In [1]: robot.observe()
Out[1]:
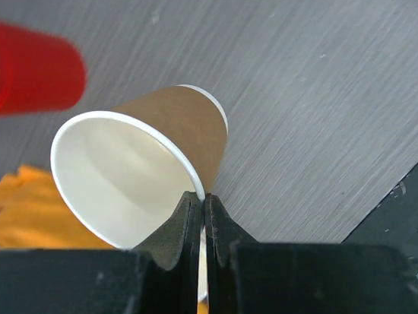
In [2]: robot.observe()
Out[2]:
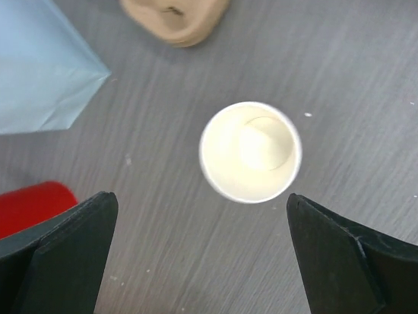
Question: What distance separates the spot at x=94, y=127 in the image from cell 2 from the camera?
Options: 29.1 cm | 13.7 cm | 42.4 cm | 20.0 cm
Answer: 42.4 cm

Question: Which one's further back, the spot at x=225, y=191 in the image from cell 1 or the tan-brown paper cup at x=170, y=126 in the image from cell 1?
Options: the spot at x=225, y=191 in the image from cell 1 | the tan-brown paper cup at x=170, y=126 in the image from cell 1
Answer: the spot at x=225, y=191 in the image from cell 1

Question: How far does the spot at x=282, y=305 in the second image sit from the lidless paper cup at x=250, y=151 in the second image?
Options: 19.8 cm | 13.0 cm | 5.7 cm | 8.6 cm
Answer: 19.8 cm

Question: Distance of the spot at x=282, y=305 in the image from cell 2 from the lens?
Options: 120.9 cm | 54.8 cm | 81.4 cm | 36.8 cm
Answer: 36.8 cm

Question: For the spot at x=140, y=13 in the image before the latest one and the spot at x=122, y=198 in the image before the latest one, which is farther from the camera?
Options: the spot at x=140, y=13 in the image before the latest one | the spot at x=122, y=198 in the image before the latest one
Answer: the spot at x=140, y=13 in the image before the latest one

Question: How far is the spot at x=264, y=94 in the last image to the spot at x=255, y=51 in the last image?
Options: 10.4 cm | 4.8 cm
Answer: 4.8 cm

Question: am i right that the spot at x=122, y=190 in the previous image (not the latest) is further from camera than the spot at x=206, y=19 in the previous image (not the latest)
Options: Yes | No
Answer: No

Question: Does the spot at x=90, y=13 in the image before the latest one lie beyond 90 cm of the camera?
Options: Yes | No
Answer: No

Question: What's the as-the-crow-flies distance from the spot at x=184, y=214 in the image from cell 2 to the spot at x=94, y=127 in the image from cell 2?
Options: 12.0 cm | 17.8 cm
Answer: 17.8 cm

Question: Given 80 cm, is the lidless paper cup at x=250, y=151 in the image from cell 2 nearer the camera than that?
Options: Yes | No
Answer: Yes

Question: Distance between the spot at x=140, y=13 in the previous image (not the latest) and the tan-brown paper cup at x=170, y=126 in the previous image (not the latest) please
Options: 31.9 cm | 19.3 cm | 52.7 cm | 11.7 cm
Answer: 31.9 cm

